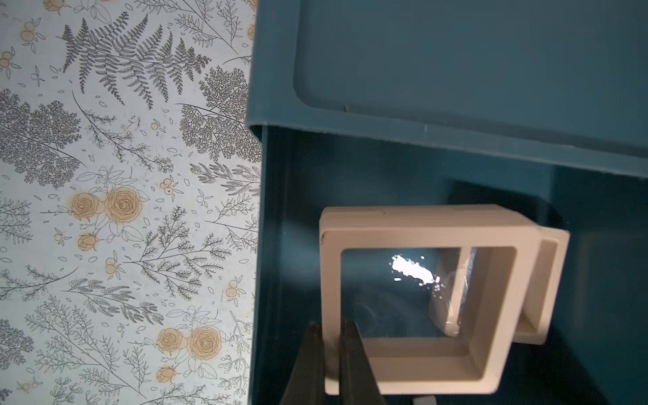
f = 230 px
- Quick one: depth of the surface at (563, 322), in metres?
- About 0.147m.
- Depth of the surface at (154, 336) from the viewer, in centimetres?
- About 27.5cm.
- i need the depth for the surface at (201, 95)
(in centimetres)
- About 27.5cm.
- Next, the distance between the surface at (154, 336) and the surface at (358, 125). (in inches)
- About 13.7in.
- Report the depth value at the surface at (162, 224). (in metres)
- About 0.274m.
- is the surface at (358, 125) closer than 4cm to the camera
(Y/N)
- N.
